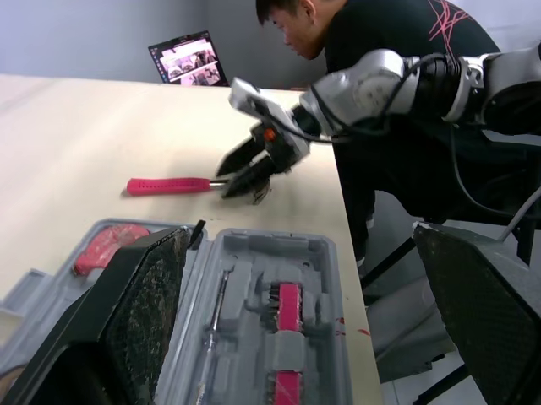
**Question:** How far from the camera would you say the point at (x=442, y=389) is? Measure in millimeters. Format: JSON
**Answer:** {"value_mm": 774}

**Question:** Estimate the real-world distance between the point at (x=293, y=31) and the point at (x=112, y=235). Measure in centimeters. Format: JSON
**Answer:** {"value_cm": 76.0}

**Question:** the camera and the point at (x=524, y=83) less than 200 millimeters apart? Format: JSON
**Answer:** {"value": false}

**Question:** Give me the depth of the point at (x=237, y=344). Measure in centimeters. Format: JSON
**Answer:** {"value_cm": 24.9}

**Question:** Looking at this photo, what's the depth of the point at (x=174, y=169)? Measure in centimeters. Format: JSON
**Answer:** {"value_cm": 45.4}

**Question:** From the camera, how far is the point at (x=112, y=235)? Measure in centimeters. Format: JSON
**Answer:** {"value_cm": 32.3}

